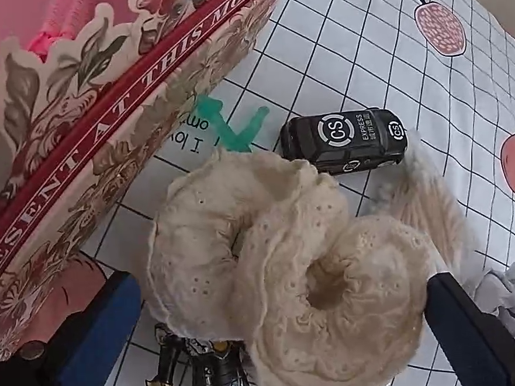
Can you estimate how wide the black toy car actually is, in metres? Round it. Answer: 0.03
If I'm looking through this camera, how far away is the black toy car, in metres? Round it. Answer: 0.18
